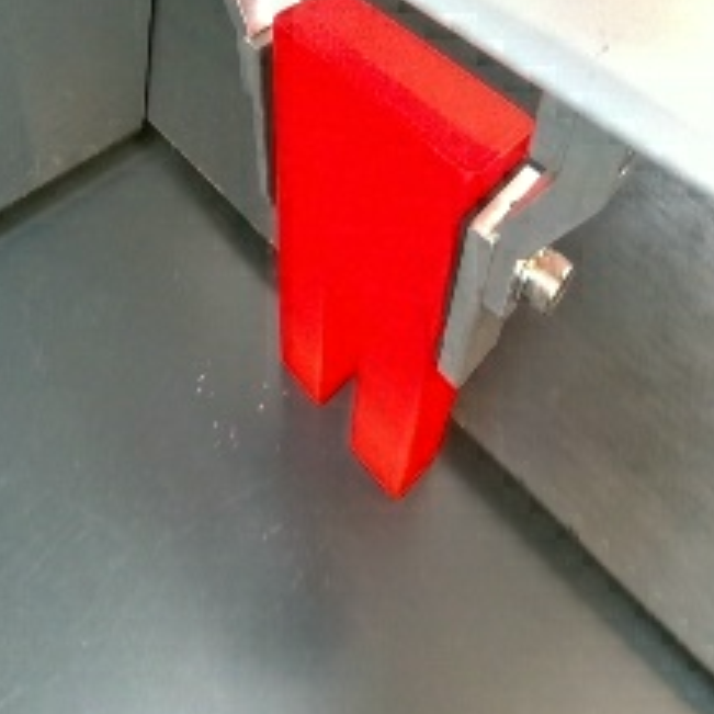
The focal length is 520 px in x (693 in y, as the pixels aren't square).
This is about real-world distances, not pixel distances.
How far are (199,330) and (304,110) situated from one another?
0.099 metres

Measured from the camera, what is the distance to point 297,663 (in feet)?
0.498

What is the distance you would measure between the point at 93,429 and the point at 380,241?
12.0cm

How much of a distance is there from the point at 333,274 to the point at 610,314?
0.089 metres

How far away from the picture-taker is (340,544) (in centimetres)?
17.1

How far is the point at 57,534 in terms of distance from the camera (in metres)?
0.162

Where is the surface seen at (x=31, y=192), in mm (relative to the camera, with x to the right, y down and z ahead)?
(-146, -55, 223)

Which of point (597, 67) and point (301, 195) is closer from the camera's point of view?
point (597, 67)

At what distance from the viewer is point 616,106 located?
0.070 m

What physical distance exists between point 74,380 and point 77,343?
0.045 feet

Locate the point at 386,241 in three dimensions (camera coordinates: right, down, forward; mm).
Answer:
(7, -21, 128)

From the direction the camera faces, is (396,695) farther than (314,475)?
No

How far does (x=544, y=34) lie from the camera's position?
7.2 centimetres

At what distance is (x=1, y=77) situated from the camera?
215 mm

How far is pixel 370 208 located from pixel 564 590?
115 mm

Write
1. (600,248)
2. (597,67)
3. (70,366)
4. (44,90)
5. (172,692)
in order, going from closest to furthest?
(597,67) → (172,692) → (600,248) → (70,366) → (44,90)

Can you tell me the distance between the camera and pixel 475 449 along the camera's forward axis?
193 mm

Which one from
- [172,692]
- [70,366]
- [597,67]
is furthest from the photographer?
[70,366]

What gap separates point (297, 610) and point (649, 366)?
123mm

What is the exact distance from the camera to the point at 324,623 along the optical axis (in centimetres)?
15.8

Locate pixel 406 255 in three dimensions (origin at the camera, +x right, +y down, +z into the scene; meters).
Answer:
(0.012, -0.018, 0.125)

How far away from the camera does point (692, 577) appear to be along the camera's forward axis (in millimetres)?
155

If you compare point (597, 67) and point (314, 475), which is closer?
point (597, 67)
